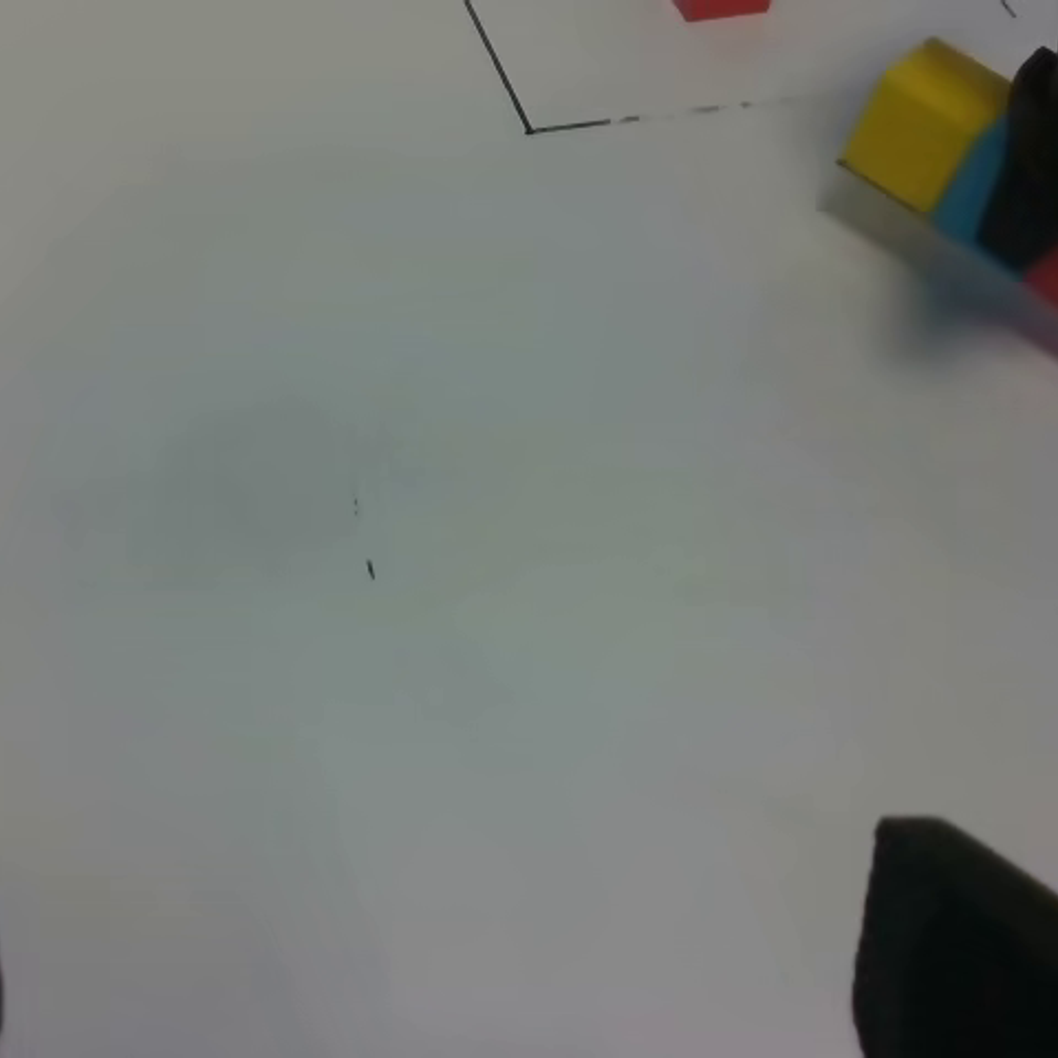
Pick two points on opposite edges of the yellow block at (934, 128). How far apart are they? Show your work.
Physical size ≈ 3.8 cm
Opposite edges: (875, 89), (967, 150)
Size in the image = √((967 - 875)² + (150 - 89)²) = 110 px
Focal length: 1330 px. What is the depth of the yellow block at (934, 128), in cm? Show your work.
Depth = focal length · physical size / size in the image = 1330 · 3.8 / 110 = 45.9 cm
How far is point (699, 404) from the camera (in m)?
0.455
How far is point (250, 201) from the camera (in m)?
0.499
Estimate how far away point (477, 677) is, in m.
0.389
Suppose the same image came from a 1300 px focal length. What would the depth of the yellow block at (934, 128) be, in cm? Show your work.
Depth = focal length · physical size / size in the image = 1300 · 3.8 / 110 = 44.9 cm
